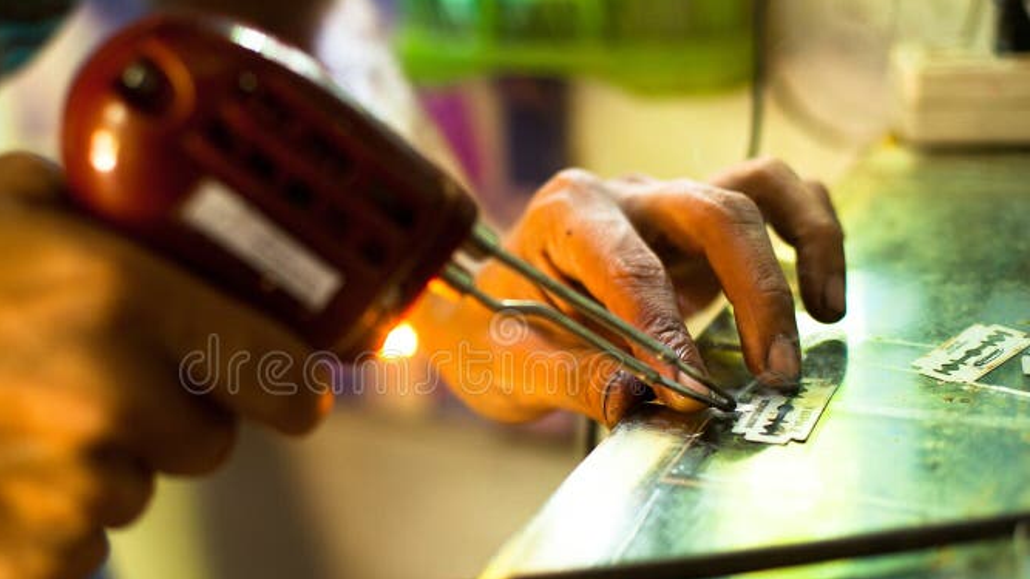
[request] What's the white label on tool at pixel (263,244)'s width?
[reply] 0.5 inches
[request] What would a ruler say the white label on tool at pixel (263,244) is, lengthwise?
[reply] 1.7 inches
